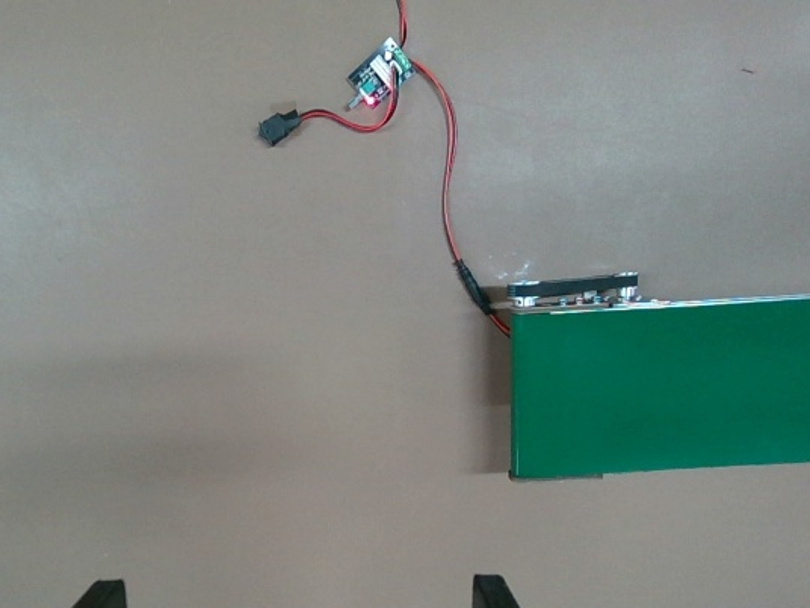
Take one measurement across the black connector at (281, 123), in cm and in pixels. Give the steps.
True size ≈ 3.8 cm
Endpoints: (262, 137), (297, 113)
Size in the image = √((297 − 262)² + (137 − 113)²) = 42 px
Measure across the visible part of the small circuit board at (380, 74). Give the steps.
True size ≈ 6.4 cm
Endpoints: (348, 104), (404, 53)
Size in the image = √((404 − 348)² + (104 − 53)²) = 76 px
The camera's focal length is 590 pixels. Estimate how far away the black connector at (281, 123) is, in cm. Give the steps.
Distance = focal length × true size / size in the image = 590 × 3.8 / 42 = 53.4 cm
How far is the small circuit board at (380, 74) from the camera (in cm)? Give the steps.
Distance = focal length × true size / size in the image = 590 × 6.4 / 76 = 49.7 cm
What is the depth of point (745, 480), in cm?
59.8
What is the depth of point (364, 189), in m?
0.542
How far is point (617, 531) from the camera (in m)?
0.611
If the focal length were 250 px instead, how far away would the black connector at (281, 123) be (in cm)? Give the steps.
Distance = focal length × true size / size in the image = 250 × 3.8 / 42 = 22.6 cm
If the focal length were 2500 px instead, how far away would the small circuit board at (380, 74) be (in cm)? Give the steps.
Distance = focal length × true size / size in the image = 2500 × 6.4 / 76 = 210.5 cm
